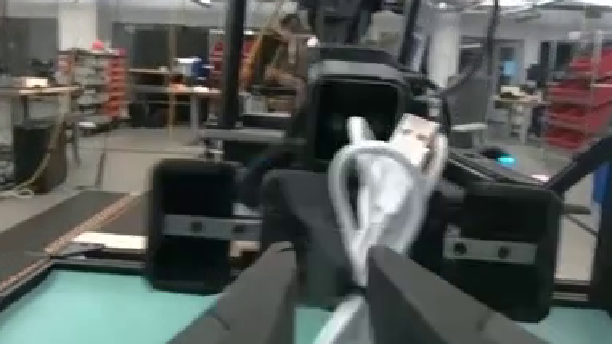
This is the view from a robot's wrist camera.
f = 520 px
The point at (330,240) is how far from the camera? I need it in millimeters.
176 mm.
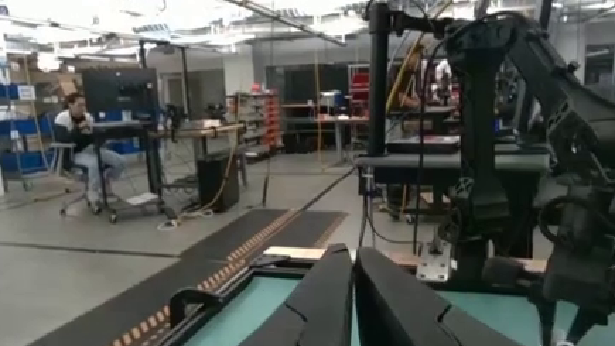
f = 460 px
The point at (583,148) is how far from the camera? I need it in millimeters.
474 mm.
